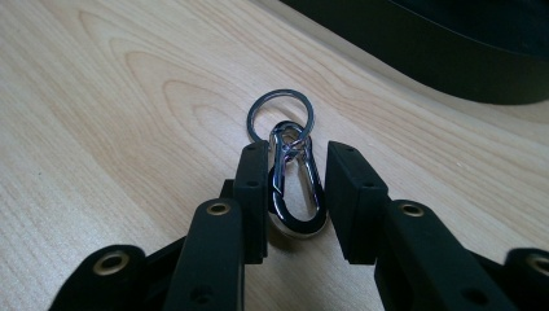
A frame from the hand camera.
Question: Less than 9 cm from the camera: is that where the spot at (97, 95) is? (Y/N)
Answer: N

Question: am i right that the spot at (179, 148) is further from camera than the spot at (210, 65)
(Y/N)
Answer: N

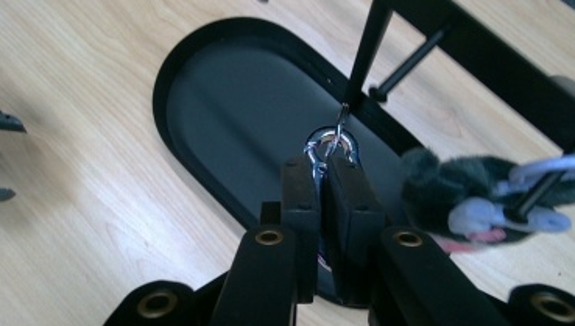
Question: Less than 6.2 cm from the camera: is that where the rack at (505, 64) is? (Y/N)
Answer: N

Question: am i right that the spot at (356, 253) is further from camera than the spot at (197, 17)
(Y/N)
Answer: N

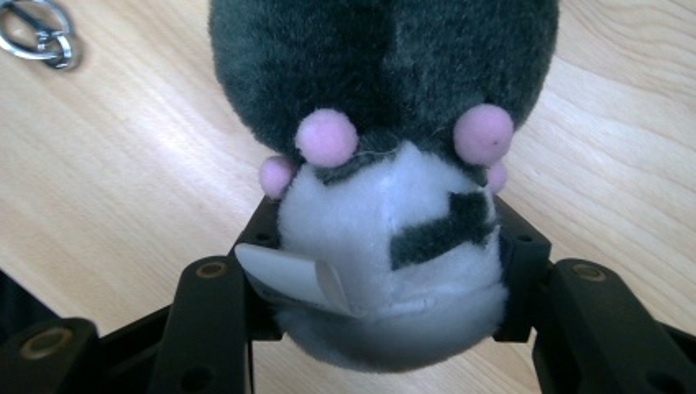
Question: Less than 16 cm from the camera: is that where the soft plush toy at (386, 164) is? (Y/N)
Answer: Y

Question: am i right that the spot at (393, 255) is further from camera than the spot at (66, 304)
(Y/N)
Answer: N

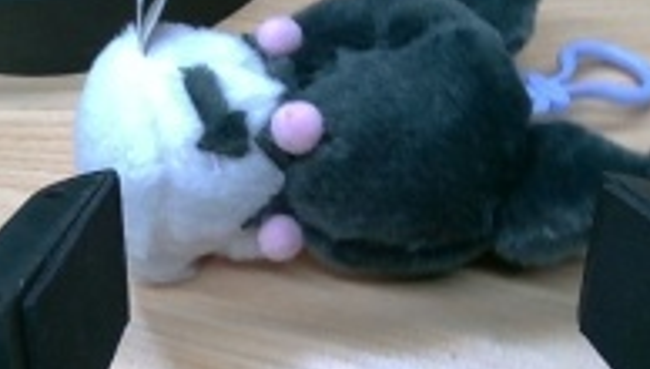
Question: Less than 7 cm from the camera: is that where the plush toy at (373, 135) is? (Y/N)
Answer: N

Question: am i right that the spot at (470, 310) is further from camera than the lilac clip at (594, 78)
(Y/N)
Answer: N

